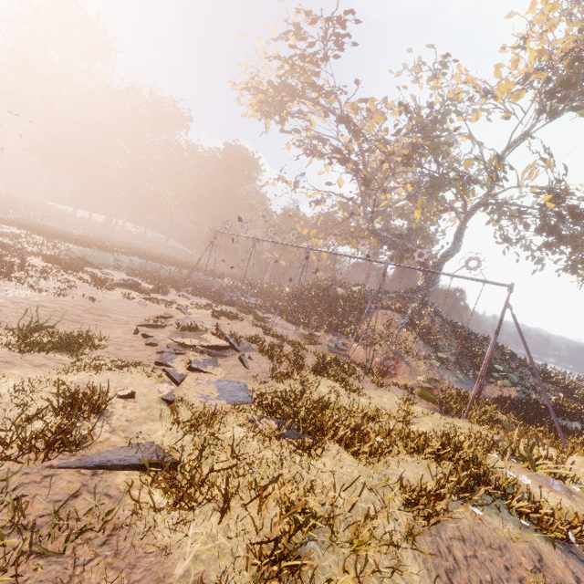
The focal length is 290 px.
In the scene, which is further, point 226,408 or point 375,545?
point 226,408

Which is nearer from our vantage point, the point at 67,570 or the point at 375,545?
the point at 67,570

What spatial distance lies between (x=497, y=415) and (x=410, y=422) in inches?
274

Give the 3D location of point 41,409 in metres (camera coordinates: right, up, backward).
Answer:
(-4.27, -2.00, -4.98)

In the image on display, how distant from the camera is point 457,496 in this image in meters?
5.66

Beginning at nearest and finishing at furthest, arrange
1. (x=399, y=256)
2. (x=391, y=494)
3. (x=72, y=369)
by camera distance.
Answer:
1. (x=391, y=494)
2. (x=72, y=369)
3. (x=399, y=256)

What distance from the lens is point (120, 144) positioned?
202ft

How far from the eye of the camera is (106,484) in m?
4.07

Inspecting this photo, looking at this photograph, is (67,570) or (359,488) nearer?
(67,570)

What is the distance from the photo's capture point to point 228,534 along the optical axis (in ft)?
11.6

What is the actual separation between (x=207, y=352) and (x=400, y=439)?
7.04 m

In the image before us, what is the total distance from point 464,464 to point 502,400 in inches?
599

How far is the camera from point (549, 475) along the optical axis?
24.8 ft

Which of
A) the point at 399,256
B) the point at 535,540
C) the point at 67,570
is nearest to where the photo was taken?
the point at 67,570

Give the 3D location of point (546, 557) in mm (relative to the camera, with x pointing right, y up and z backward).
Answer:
(4307, -4493, -4949)

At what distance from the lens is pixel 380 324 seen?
957 inches

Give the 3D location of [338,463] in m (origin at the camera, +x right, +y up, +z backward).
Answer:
(0.86, -3.18, -5.43)

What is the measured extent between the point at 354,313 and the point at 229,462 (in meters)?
20.9

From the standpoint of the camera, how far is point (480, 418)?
11844 mm

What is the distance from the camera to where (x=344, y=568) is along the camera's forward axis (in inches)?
138

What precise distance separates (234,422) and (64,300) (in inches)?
381

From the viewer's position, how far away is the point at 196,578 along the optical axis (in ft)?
9.90

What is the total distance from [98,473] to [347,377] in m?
10.9
